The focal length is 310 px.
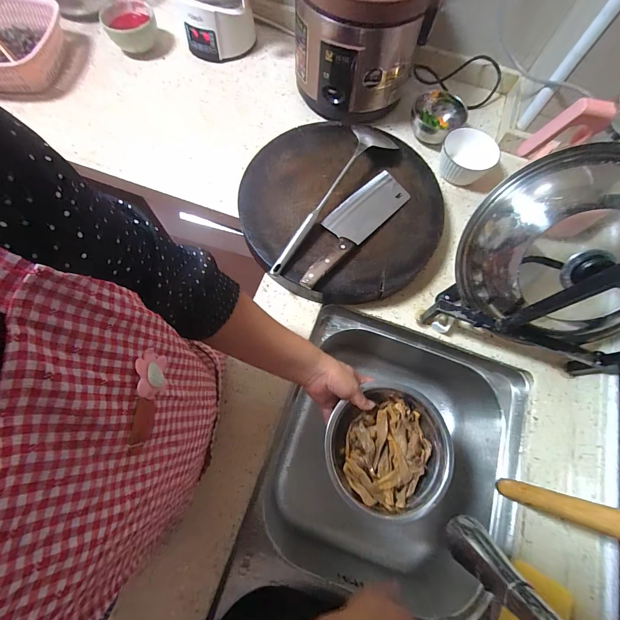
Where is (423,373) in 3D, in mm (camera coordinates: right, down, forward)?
(257, 145, 705)

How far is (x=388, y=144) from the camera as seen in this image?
605 mm

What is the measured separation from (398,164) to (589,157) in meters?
0.291

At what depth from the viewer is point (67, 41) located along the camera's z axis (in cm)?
72.0

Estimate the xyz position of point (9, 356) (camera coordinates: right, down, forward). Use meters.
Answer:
(-0.157, 0.024, 0.162)

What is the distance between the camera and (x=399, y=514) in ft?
1.421

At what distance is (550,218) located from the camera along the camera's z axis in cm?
43.0

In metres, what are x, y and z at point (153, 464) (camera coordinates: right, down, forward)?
(-0.125, 0.123, 0.249)

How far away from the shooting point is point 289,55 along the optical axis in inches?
29.84

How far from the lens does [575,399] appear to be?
0.534 m

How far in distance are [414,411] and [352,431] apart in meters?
0.103

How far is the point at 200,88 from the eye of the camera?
72.3cm

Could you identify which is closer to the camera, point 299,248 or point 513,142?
point 299,248

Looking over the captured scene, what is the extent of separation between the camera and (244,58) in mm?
736

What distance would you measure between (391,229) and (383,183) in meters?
0.106

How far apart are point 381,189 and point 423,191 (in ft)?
0.276

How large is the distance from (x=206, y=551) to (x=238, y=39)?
3.257 ft

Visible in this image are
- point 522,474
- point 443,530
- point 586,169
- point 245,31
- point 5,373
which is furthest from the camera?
point 245,31

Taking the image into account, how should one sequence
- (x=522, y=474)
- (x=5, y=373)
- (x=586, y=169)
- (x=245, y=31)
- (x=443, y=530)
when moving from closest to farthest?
(x=5, y=373) → (x=586, y=169) → (x=522, y=474) → (x=443, y=530) → (x=245, y=31)

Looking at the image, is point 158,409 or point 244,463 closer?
point 158,409

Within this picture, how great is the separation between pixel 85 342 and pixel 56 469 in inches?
2.89

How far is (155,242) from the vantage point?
29.0 centimetres

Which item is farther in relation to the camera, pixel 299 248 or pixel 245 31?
pixel 245 31
